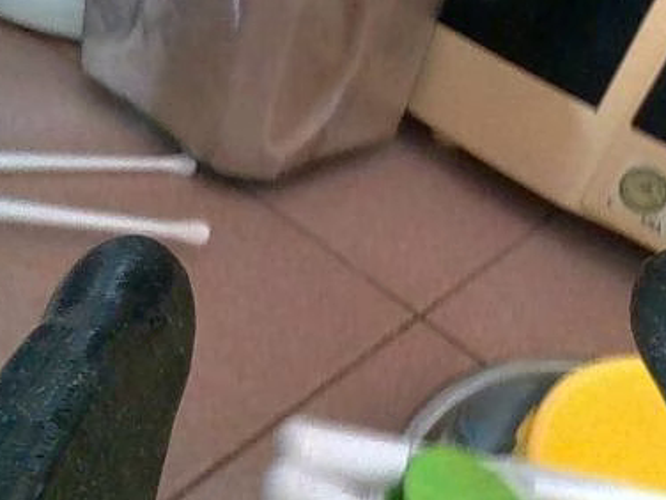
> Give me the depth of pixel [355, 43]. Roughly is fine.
26 cm or so.
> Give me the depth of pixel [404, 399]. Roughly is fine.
22 cm or so.
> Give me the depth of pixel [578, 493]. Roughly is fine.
13 cm or so.
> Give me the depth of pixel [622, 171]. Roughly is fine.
29 cm or so.
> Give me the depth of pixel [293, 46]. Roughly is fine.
25 cm or so.
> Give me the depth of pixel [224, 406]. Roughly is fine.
20 cm or so.
